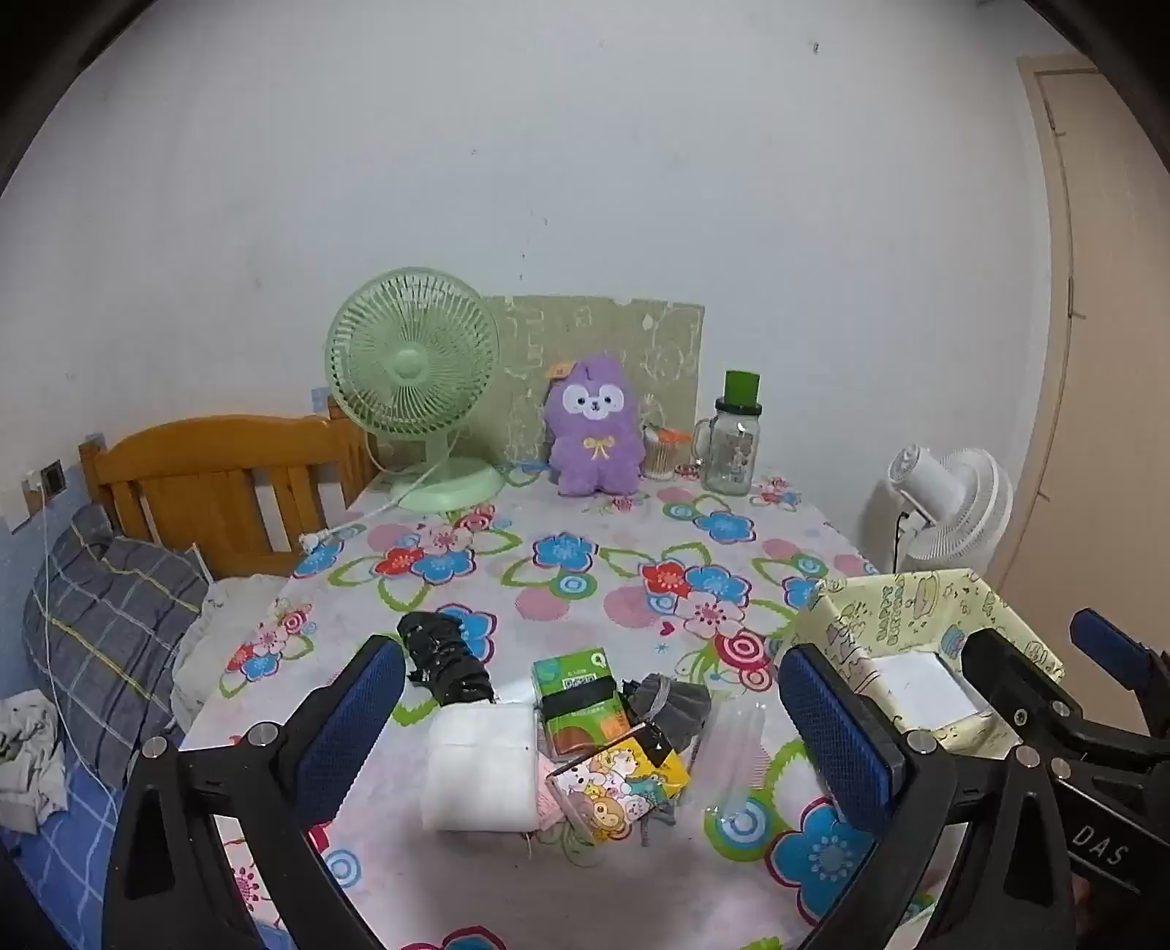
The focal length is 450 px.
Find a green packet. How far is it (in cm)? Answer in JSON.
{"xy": [583, 717], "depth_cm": 27.9}
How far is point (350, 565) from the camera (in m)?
0.470
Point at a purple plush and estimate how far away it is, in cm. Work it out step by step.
Pixel: (591, 410)
Edge pixels: (550, 431), (636, 421)
Size in pixels = sqrt((636 - 550)^2 + (431 - 421)^2) = 87 px
True size ≈ 13.1 cm
Distance from the camera = focal length * true size / size in pixels = 450 * 13.1 / 87 = 67.8 cm
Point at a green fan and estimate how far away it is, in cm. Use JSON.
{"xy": [412, 348], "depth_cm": 46.5}
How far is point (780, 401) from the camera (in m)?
0.770
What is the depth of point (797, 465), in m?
0.829
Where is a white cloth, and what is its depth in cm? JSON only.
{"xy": [238, 605], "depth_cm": 50.2}
